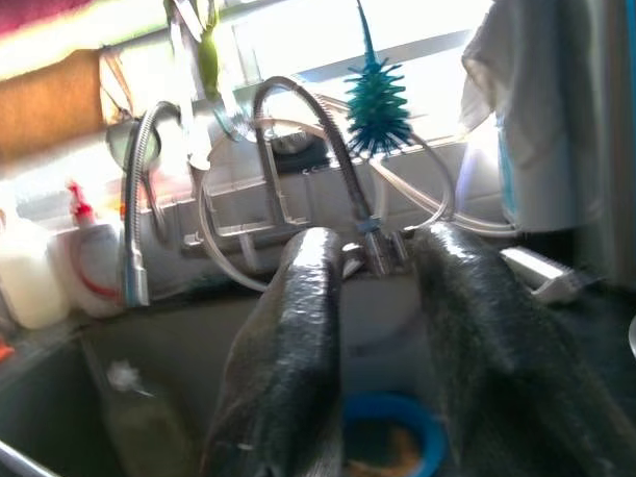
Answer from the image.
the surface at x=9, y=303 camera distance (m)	0.62
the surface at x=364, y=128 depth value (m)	0.36
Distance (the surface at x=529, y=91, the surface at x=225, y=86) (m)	0.32
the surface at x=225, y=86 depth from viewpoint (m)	0.49
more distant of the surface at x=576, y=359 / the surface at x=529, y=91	surface at x=529, y=91
